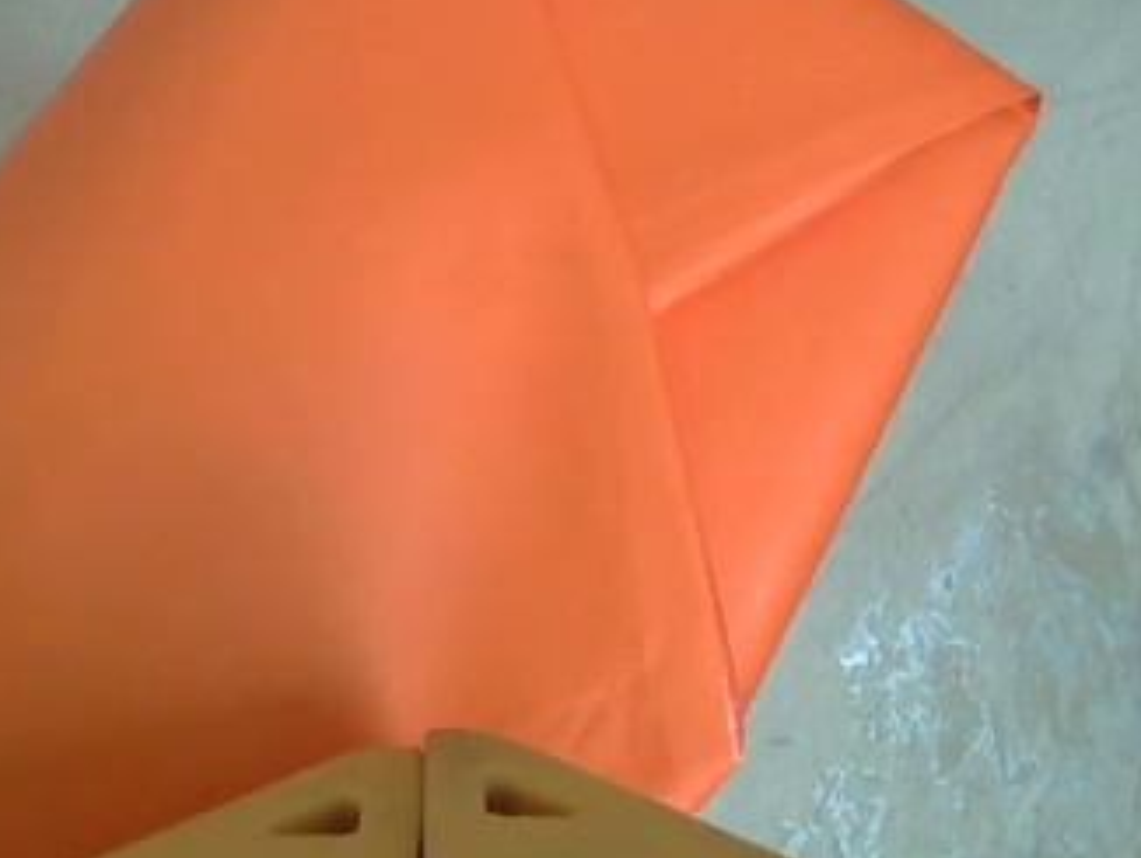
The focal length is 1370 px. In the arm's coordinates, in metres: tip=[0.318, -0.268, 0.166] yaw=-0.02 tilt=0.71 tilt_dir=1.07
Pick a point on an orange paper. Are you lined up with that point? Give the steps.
Orange paper: pixel (407, 358)
Where the gripper would land, going straight down: (83, 633)
Error right in the image ≈ -0.002 m
Error up in the image ≈ 0.030 m
Image right, in the arm's axes = (cos(yaw), sin(yaw)) = (cos(-0.02), sin(-0.02)) = (1.000, -0.020)
Image up, in the arm's axes = (-sin(yaw), cos(yaw)) = (0.020, 1.000)
Move = error right × image right + error up × image up = -0.002 × (1.000, -0.020) + 0.030 × (0.020, 1.000) = (-0.001, 0.030) m
New position = tip + move = (0.318, -0.268) + (-0.001, 0.030) = (0.317, -0.238) m
Distance to move = √((-0.001)² + 0.030²) = 0.030 m
Lined up (within 0.02 m)? 0.030 ≥ 0.02, so no
